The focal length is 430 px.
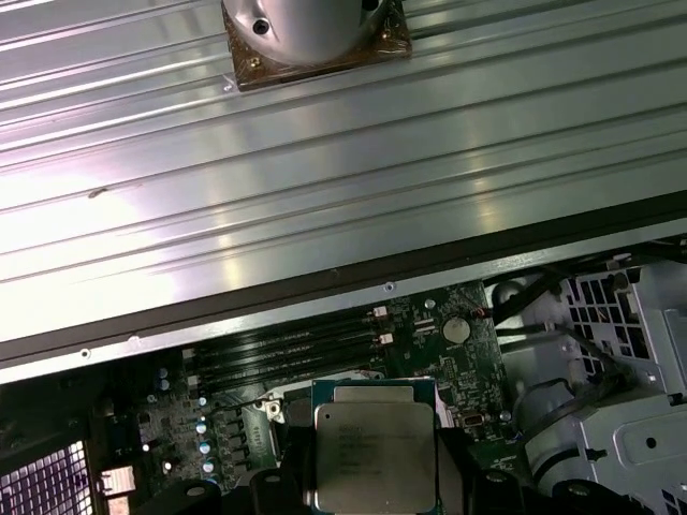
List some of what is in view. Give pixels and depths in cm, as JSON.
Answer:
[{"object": "cpu", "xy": [375, 455], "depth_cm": 14.2}]

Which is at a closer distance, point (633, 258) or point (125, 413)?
point (633, 258)

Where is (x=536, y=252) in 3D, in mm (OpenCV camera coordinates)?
(84, -5, 185)

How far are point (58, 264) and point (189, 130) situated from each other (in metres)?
0.169

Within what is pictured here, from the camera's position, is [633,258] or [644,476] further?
[633,258]

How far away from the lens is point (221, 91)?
0.390 meters

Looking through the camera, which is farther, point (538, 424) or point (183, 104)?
point (183, 104)

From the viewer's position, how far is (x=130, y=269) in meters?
0.375

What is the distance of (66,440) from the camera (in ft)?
0.897

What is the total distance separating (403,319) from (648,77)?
31.3 centimetres

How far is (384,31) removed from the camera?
14.76 inches

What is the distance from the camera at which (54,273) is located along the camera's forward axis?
1.236 ft

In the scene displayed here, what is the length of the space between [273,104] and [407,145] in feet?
0.419

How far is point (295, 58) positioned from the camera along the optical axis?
369mm

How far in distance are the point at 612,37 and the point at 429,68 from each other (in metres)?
0.168

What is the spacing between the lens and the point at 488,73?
0.380m

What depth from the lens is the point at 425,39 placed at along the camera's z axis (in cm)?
38.3

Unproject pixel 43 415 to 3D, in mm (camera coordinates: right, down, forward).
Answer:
(-168, 85, 235)
